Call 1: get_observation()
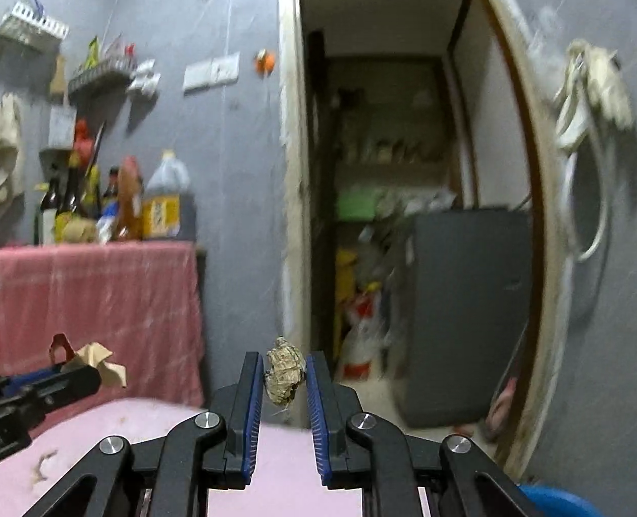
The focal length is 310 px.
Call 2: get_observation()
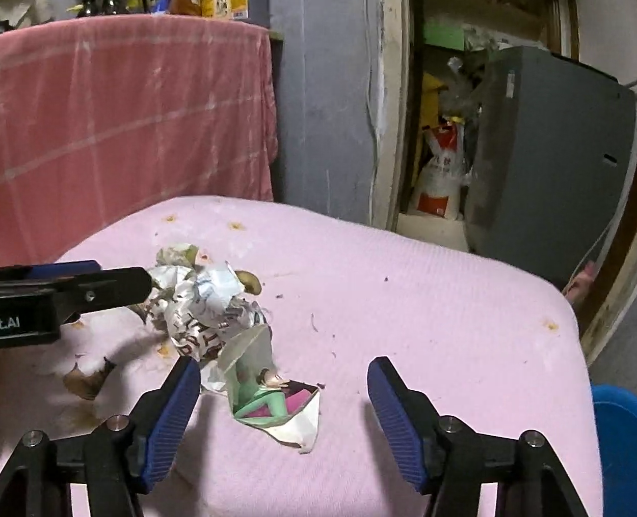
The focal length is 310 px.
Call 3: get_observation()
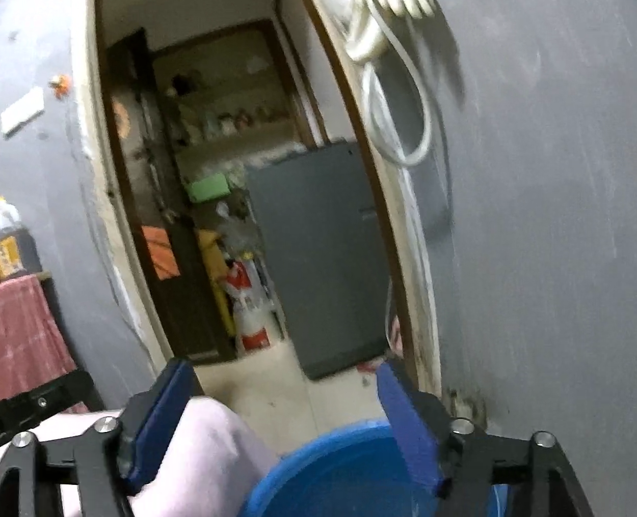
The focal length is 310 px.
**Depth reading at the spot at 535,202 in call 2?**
83.8 cm.

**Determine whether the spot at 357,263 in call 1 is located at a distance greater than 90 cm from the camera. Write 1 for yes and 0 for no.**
1

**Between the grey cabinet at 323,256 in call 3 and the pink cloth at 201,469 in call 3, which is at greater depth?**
The grey cabinet.

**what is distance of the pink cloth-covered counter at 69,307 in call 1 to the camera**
33.4 cm.

